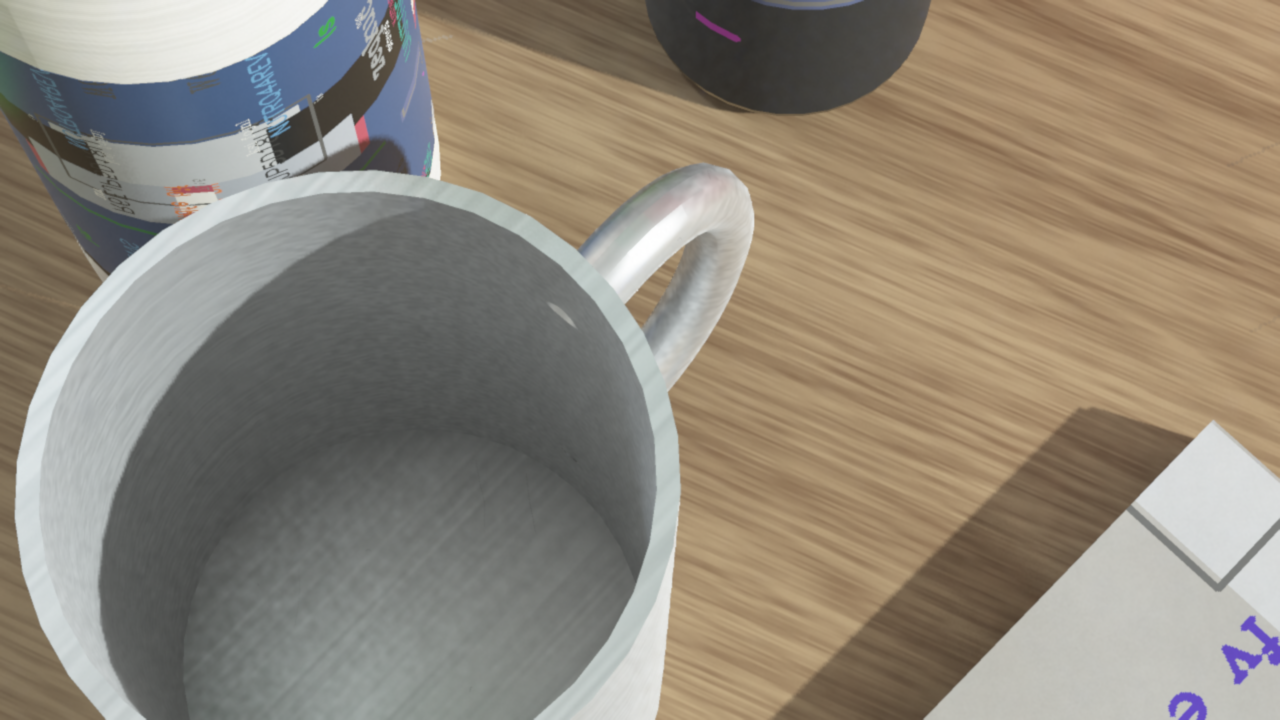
[request] What's the depth of the spot at <800, 45> in this frame?
[reply] 41.0 cm
[request] How far is the mug near <374, 455> from where the picture was taken?
[reply] 41.6 cm
[request] Estimate the distance from the camera to the spot at <416, 405>.
[reply] 40.4 cm
[request] Which is farther from the spot the photo was taken from, the spot at <100, 54> or the spot at <15, 569>?
[reply] the spot at <15, 569>
[request] What depth does the camera see the spot at <309, 168> at?
[reply] 36.5 cm
[request] Estimate how far from the lens the spot at <496, 439> is.
[reply] 41.5 cm
